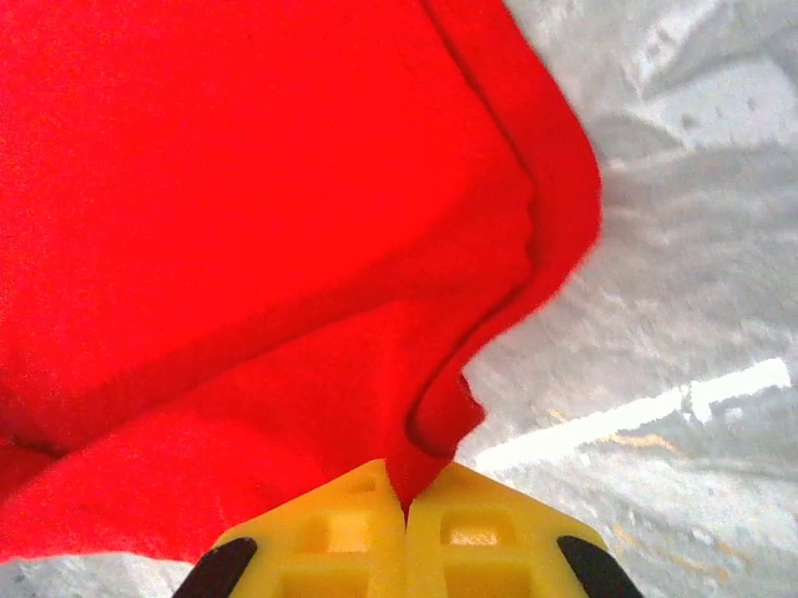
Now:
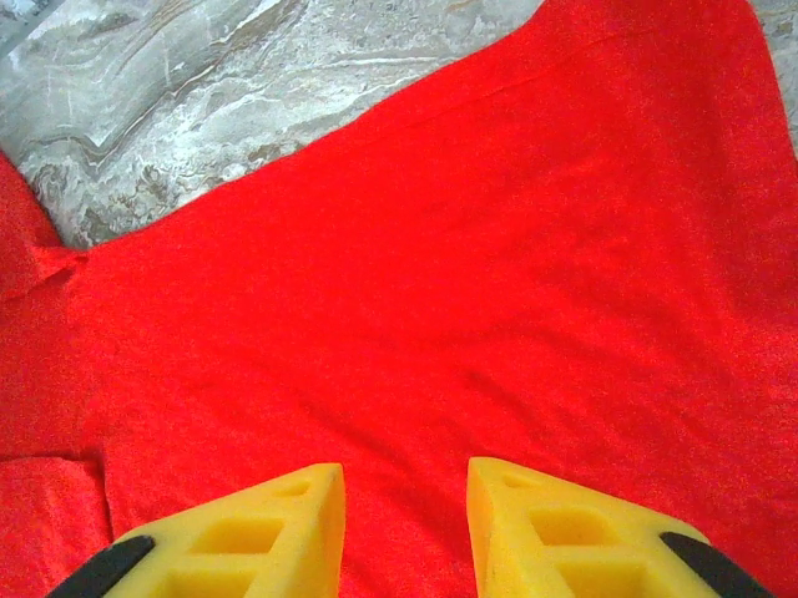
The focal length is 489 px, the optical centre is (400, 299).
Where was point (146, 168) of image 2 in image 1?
out of view
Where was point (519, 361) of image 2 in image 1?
out of view
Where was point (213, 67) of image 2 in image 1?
out of view
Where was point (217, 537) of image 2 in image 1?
on the gripper
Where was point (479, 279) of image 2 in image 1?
out of view
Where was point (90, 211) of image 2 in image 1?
out of view
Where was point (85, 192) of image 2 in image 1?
out of view
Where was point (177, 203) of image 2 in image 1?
out of view
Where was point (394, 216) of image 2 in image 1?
out of view
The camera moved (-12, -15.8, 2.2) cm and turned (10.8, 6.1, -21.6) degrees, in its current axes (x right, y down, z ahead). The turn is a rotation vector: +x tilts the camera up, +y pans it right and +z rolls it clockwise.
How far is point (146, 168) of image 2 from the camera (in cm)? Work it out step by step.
Match in image 1: out of view, so can't triangulate
Estimated depth ≈ 30.7 cm
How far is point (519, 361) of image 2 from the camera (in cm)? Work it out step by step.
Match in image 1: out of view, so can't triangulate
Estimated depth ≈ 19.0 cm
